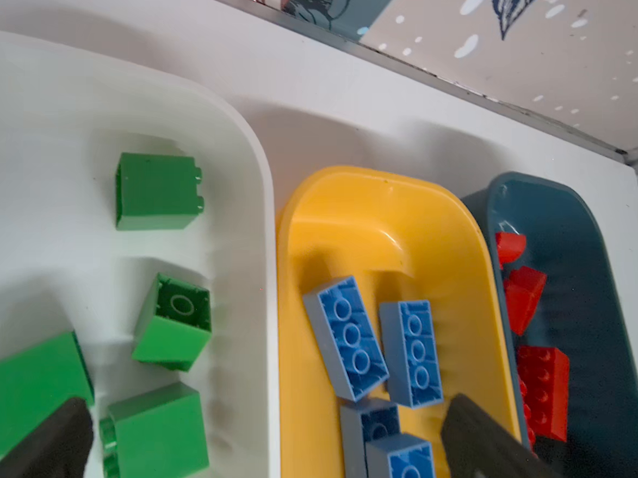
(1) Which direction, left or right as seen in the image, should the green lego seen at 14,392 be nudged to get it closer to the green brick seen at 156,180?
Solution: right
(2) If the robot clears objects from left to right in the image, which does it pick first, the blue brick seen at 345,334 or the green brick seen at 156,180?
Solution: the green brick
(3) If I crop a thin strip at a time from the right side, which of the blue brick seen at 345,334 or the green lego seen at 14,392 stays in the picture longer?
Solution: the green lego
